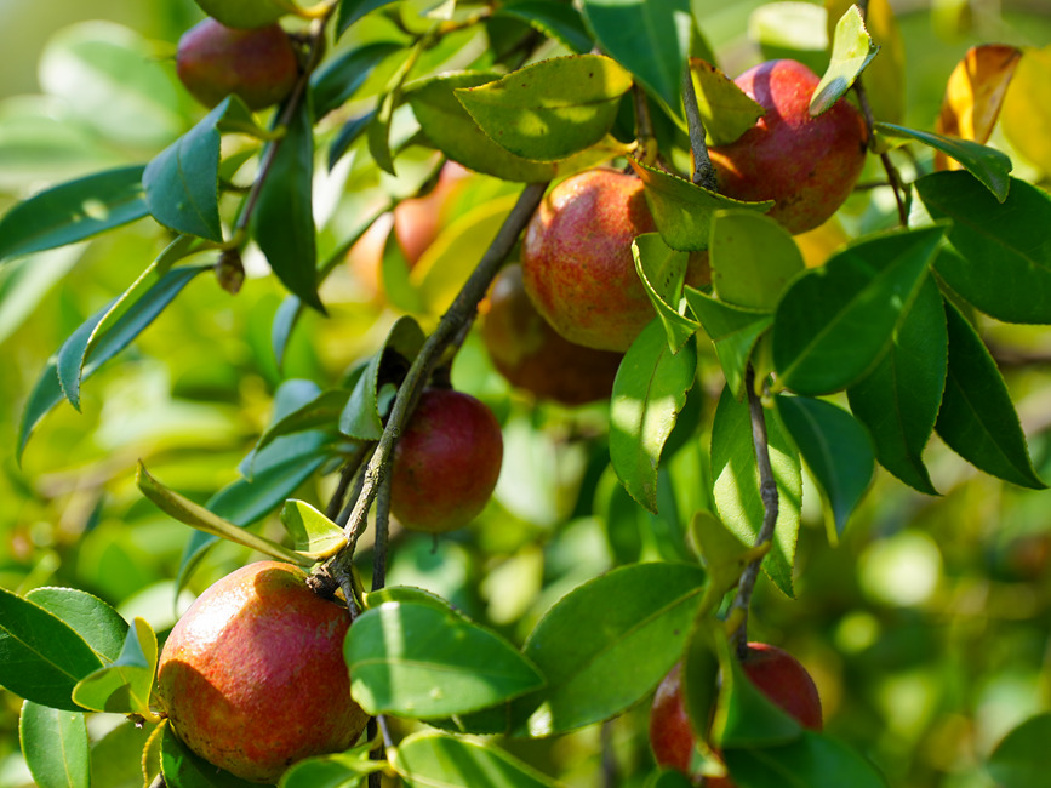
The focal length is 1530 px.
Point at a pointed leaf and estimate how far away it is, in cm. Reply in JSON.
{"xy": [982, 410], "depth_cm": 32.0}
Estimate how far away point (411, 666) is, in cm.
26.4
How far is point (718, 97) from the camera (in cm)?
31.4
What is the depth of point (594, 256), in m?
0.32
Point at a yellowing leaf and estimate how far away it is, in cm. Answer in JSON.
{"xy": [975, 96], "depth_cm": 36.1}
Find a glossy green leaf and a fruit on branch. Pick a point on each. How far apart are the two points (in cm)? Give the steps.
Glossy green leaf: pixel (907, 390), depth: about 31.0 cm
Fruit on branch: pixel (260, 673), depth: about 28.4 cm
Difference across the image: about 13.7 cm
Depth difference = 31.0 - 28.4 = 2.6 cm
Distance = sqrt(difference across the image^2 + depth difference^2) = sqrt(13.7^2 + 2.6^2) = 13.9 cm
